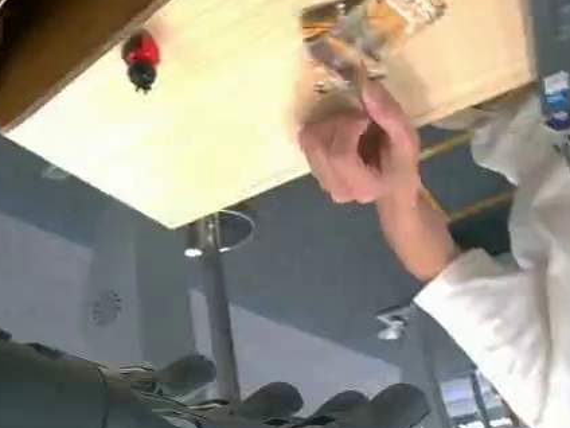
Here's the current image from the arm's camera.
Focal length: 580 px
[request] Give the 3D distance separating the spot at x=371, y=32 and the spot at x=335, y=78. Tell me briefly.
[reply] My estimate is 46 millimetres.
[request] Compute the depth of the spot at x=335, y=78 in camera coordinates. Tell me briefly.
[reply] Roughly 437 millimetres.
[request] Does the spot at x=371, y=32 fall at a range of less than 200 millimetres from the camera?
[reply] No.
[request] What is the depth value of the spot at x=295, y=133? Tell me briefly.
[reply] 488 millimetres from the camera.
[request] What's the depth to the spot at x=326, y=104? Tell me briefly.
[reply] It's roughly 462 millimetres from the lens.
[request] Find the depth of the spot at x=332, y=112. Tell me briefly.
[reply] Roughly 472 millimetres.
